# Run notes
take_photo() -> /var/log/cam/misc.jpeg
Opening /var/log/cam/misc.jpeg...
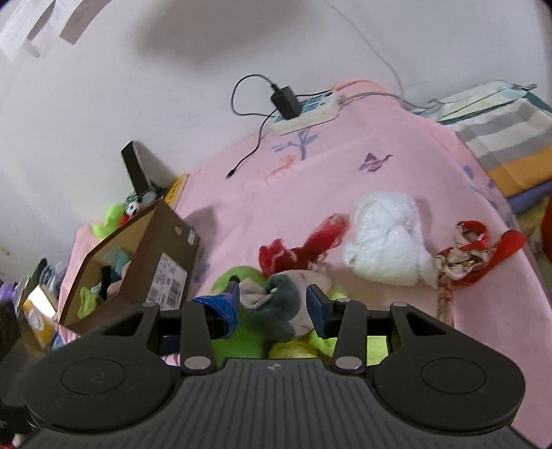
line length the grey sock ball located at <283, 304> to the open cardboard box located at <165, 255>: 27.0 cm
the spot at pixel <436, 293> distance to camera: 19.2 cm
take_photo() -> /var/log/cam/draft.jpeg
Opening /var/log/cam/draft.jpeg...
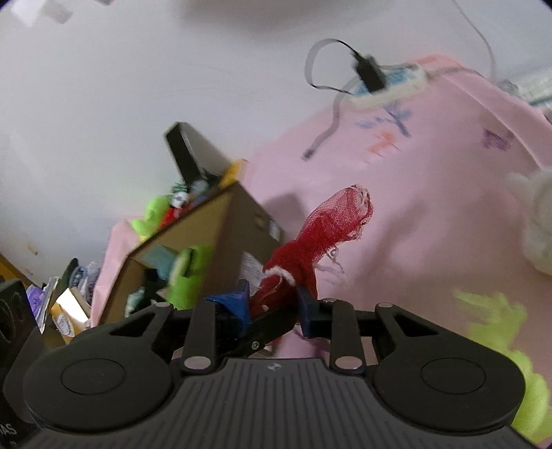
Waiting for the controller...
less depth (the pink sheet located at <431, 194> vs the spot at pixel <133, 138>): the pink sheet located at <431, 194>
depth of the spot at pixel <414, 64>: 38.9 cm
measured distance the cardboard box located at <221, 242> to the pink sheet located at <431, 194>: 24.0 cm
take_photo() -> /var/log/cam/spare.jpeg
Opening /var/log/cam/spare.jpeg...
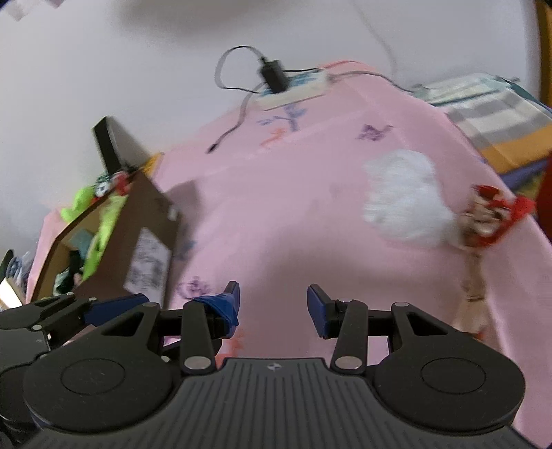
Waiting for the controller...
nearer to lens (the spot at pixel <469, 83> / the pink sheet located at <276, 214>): the pink sheet located at <276, 214>
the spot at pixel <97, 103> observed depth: 52.4 cm
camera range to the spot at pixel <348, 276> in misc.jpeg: 25.7 cm
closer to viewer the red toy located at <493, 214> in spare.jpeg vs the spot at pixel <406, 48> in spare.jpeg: the red toy located at <493, 214> in spare.jpeg
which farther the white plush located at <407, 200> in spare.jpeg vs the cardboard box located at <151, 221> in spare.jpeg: the cardboard box
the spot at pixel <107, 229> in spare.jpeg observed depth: 28.0 cm
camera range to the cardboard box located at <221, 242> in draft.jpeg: 26.0 cm
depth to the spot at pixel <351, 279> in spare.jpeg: 22.2 cm
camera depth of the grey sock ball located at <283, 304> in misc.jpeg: 17.6 cm
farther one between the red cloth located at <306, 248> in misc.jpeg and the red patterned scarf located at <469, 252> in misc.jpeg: the red cloth
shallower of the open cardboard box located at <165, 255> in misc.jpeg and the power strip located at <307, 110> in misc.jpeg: the open cardboard box
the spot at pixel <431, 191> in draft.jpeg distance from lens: 25.5 cm
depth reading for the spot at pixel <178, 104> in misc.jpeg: 60.7 cm
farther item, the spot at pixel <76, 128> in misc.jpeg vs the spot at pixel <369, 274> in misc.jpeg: the spot at pixel <76, 128> in misc.jpeg
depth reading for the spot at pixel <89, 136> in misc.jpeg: 63.2 cm
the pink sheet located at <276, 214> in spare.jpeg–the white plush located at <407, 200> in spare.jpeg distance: 16.9 cm
